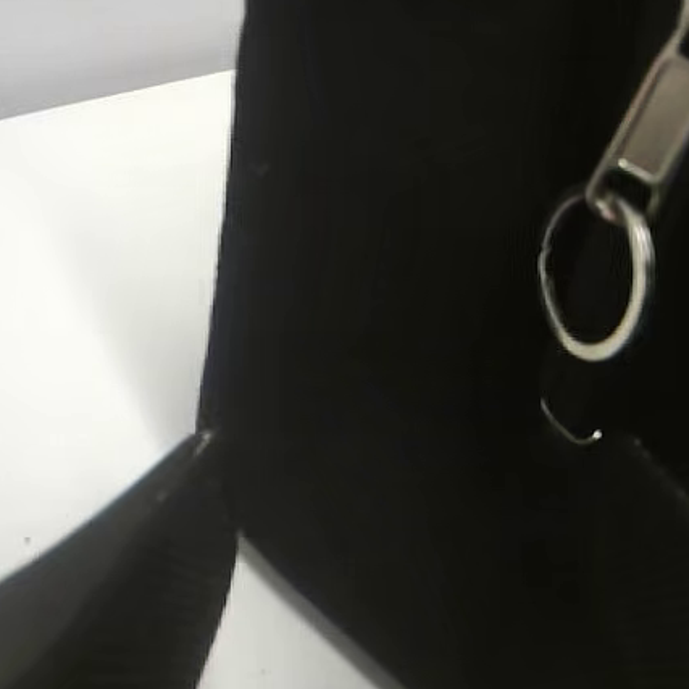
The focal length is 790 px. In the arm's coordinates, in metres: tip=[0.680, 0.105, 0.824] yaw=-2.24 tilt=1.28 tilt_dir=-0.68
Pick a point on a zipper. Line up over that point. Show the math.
Zipper: pixel (676, 97)
Spot straight below the gripper: (408, 648)
Error right in the picture ≈ 0.031 m
Error up in the picture ≈ 0.017 m
Picture right, in the arm's axes = (cos(yaw), sin(yaw)) = (cos(-2.24), sin(-2.24)) = (-0.620, -0.784)
Picture up, in the arm's axes = (-sin(yaw), cos(yaw)) = (0.784, -0.620)
Move = error right × picture right + error up × picture up = 0.031 × (-0.620, -0.784) + 0.017 × (0.784, -0.620) = (-0.006, -0.035) m
Target = tip + move = (0.680, 0.105) + (-0.006, -0.035) = (0.674, 0.070) m
Distance to move = √((-0.006)² + (-0.035)²) = 0.036 m
Already lined up (within 0.02 m)? 0.036 ≥ 0.02, so no
